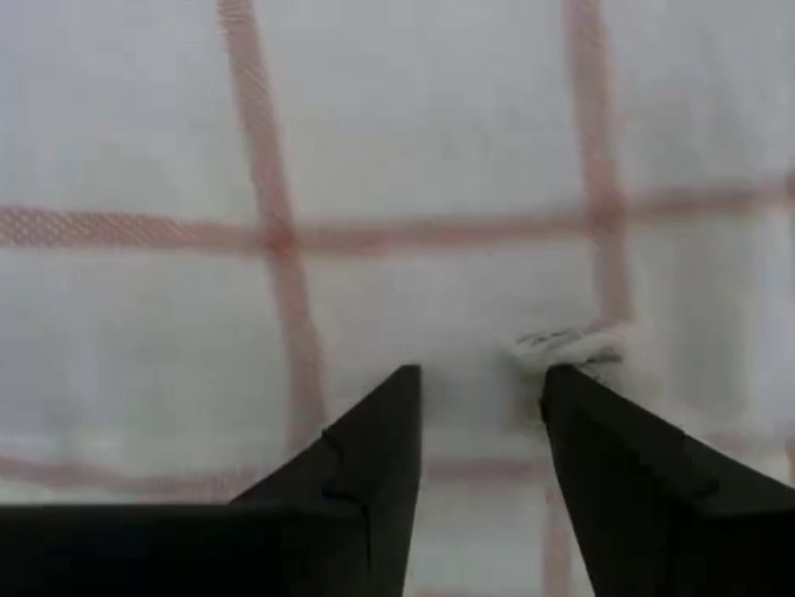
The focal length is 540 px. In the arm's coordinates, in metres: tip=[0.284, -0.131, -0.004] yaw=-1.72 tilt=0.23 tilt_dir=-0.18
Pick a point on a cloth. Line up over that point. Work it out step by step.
Cloth: at (265, 198)
Where the gripper would land: (487, 388)
Error right in the picture ≈ -0.044 m
Error up in the picture ≈ 0.039 m
Picture right, in the arm's axes = (cos(yaw), sin(yaw)) = (cos(-1.72), sin(-1.72)) = (-0.149, -0.989)
Picture up, in the arm's axes = (-sin(yaw), cos(yaw)) = (0.989, -0.149)
Move = error right × picture right + error up × picture up = -0.044 × (-0.149, -0.989) + 0.039 × (0.989, -0.149) = (0.045, 0.038) m
New position = tip + move = (0.284, -0.131) + (0.045, 0.038) = (0.329, -0.093) m
Length of the move = √(0.045² + 0.038²) = 0.059 m
Lined up before the move (within 0.02 m)? 0.059 ≥ 0.02, so no
